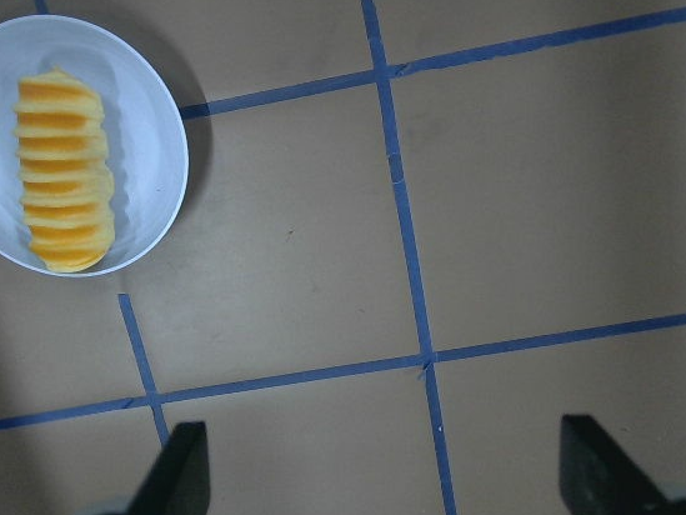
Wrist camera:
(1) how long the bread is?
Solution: around 15.4 centimetres
